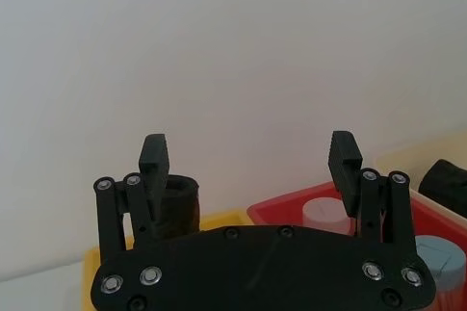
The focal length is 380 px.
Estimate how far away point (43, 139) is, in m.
0.441
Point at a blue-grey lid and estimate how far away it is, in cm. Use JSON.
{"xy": [443, 256], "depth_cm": 30.4}
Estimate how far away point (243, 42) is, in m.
0.483
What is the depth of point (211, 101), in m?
0.493
